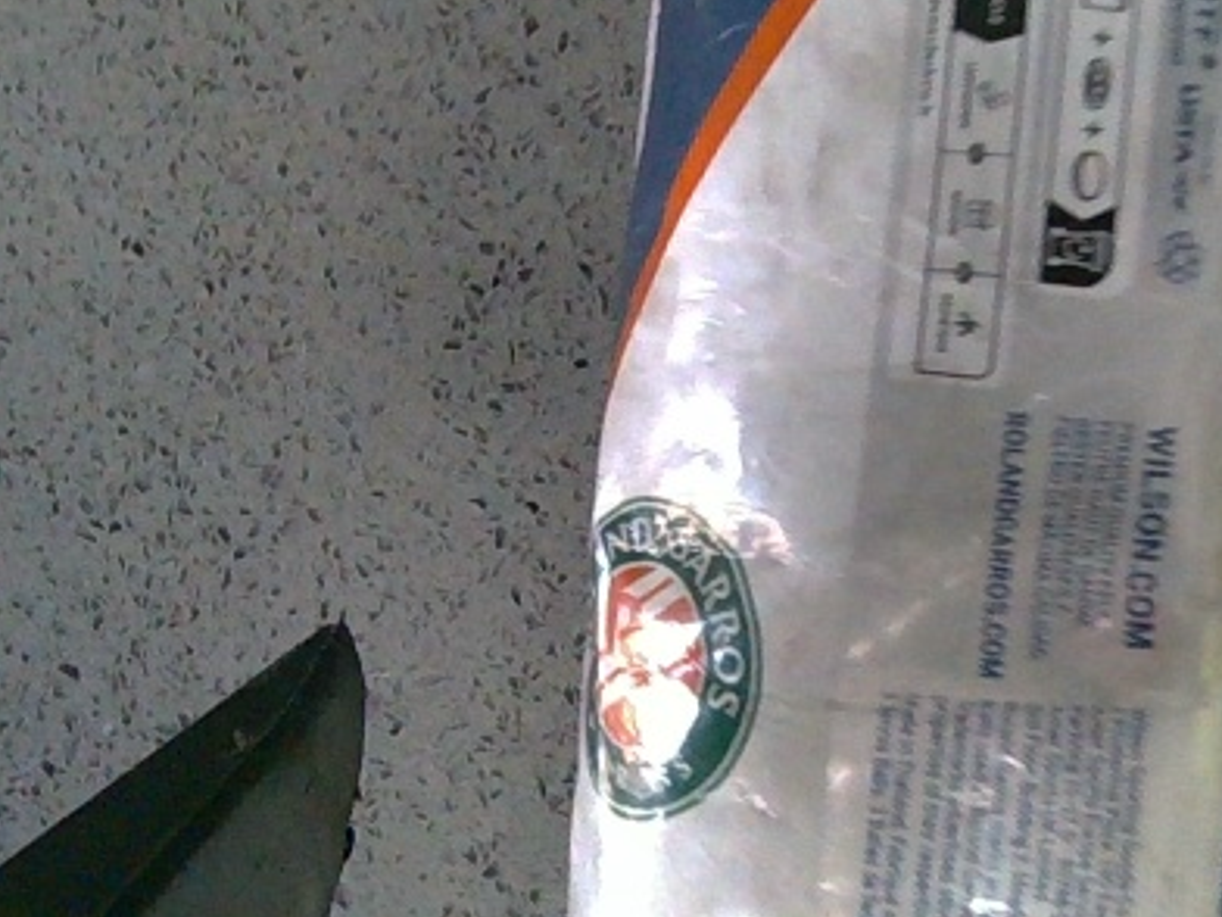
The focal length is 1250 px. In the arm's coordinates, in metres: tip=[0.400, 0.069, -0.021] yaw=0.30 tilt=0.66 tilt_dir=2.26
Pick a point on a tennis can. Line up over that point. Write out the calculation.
Tennis can: at (1005, 413)
Spot straight below the gripper: (853, 670)
Error right in the image: about 0.013 m
Error up in the image: about 0.020 m
Image right, in the arm's axes = (cos(yaw), sin(yaw)) = (cos(0.30), sin(0.30)) = (0.955, 0.296)
Image up, in the arm's axes = (-sin(yaw), cos(yaw)) = (-0.296, 0.955)
Move = error right * image right + error up * image up = 0.013 * (0.955, 0.296) + 0.020 * (-0.296, 0.955) = (0.006, 0.023) m
Target = tip + move = (0.400, 0.069) + (0.006, 0.023) = (0.406, 0.092) m
Distance to move = sqrt(0.006^2 + 0.023^2) = 0.024 m
Already lined up (within 0.02 m)? 0.024 >= 0.02, so no
